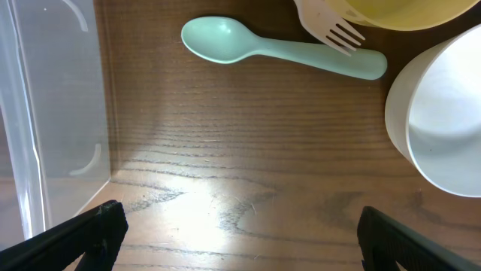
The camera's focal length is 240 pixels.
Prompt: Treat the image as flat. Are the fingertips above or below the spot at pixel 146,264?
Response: above

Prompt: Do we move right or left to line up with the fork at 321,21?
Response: right

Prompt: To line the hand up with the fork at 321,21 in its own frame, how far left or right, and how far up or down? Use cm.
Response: 6.2 centimeters to the right, 7.3 centimeters up

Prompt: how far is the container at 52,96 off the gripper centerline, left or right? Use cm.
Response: 15.3 centimeters to the left

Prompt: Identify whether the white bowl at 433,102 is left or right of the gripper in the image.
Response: right

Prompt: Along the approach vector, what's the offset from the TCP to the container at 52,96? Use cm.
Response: about 12.0 centimeters

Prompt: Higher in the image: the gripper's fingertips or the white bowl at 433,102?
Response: the white bowl at 433,102

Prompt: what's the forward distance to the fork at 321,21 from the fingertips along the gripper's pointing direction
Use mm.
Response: about 131 millimeters

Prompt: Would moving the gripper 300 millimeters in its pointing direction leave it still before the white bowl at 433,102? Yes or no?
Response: no

